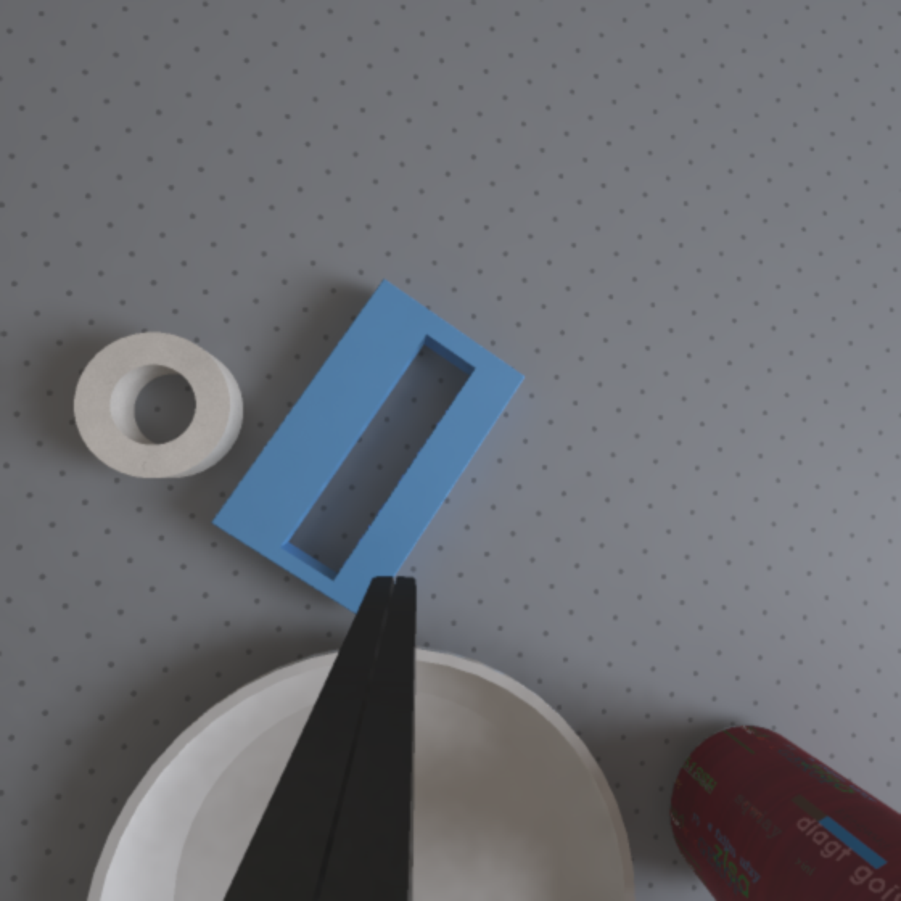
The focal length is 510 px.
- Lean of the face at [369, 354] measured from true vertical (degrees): 90°
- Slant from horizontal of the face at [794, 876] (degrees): 90°
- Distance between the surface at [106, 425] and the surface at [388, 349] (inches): 4.5 inches
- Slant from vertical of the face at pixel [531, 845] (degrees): 90°
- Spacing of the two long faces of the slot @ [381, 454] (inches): 1.0 inches
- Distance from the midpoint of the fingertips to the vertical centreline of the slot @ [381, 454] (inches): 1.4 inches
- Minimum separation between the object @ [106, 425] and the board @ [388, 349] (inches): 0.6 inches
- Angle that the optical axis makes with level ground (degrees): 82°
